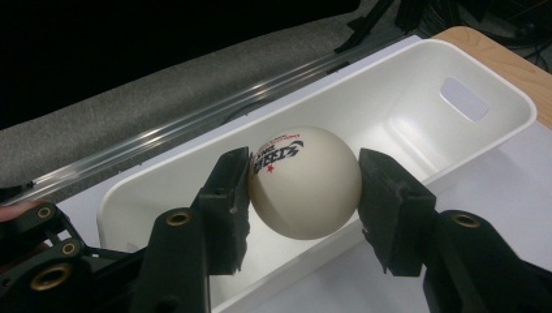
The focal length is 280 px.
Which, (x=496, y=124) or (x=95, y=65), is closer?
(x=496, y=124)

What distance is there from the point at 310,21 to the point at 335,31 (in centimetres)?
12.5

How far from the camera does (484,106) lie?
0.990ft

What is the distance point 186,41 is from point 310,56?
1.727 feet

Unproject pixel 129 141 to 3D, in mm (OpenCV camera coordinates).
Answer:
(-573, -57, 1108)

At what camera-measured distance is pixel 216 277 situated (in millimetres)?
236

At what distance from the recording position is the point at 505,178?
0.26 m

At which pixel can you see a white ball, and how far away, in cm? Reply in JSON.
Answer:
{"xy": [303, 181], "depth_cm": 7.7}

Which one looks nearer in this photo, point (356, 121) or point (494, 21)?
point (356, 121)

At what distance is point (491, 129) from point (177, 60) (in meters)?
1.20

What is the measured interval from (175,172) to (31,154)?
128.5 cm

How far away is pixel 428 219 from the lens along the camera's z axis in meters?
0.07

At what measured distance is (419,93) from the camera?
25.8 cm

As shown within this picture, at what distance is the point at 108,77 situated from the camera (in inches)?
44.33

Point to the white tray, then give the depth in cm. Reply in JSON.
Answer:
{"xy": [417, 98], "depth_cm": 26.3}

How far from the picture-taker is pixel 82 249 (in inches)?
5.25

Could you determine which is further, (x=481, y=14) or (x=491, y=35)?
(x=491, y=35)

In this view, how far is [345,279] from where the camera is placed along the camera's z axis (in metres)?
0.23

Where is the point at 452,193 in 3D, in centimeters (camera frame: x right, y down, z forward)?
(16.0, 3.4, 25.5)
